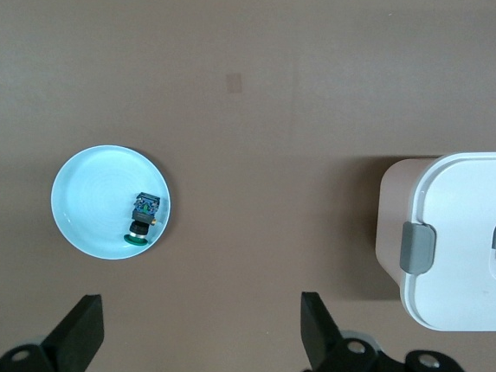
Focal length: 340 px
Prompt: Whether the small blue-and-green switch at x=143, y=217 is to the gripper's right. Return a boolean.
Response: false

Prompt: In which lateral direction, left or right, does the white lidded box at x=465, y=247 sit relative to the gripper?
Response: right

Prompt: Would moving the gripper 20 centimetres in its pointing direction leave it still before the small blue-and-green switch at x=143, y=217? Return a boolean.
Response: true

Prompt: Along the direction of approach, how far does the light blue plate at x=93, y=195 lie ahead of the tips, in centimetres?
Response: 37 centimetres

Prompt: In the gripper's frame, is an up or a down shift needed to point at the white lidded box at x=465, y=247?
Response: down

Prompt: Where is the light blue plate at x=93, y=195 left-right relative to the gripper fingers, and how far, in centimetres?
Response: left 20 centimetres

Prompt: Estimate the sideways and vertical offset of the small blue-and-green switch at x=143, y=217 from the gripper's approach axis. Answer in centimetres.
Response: left 12 centimetres, down 4 centimetres

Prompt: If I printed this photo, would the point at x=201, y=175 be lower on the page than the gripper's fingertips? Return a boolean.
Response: false

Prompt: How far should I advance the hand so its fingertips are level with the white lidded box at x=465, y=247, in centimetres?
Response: 24 centimetres

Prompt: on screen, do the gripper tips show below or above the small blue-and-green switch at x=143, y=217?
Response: below

